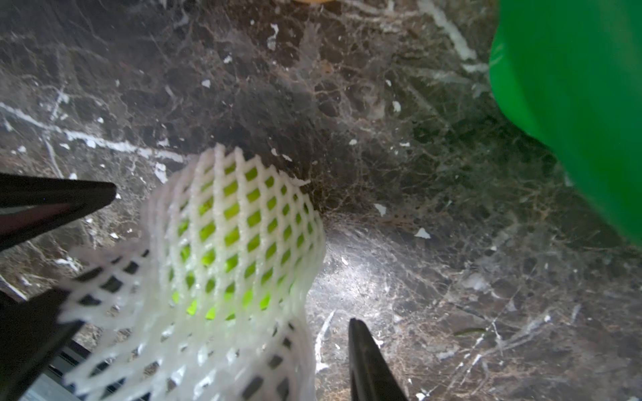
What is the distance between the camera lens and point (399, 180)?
13.1cm

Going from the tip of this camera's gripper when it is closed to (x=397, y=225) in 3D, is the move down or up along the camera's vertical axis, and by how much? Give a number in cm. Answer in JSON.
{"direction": "up", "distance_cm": 3.9}

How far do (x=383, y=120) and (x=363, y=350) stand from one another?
10.6cm

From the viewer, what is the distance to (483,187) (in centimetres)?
12.2

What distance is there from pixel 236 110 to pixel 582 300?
0.738 ft

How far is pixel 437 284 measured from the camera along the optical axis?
13.9 cm

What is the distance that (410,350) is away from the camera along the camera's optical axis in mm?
152

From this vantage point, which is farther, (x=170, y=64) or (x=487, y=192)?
(x=170, y=64)

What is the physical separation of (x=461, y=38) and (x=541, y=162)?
71mm

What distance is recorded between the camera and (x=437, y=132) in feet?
0.400

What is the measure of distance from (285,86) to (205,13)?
6.4cm

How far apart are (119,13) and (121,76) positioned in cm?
3.6

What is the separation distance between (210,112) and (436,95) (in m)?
0.136

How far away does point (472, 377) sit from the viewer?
146 mm

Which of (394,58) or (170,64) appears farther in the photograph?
(170,64)

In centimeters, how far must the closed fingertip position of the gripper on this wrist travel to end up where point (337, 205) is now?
7.0

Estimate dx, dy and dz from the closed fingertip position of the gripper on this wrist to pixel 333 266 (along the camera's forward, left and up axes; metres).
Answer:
(0.056, -0.010, 0.013)

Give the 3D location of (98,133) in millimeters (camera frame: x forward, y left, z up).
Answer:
(170, 166, 52)

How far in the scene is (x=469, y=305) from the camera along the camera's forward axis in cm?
13.7

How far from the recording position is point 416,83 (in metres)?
0.119

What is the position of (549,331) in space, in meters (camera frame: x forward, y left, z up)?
(0.130, -0.135, -0.068)

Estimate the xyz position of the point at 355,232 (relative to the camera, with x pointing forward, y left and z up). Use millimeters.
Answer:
(143, -24, -16)

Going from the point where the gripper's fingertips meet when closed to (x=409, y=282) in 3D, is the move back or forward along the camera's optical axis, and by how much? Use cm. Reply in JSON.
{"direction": "forward", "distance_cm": 4.7}

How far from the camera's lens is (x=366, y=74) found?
0.405 feet
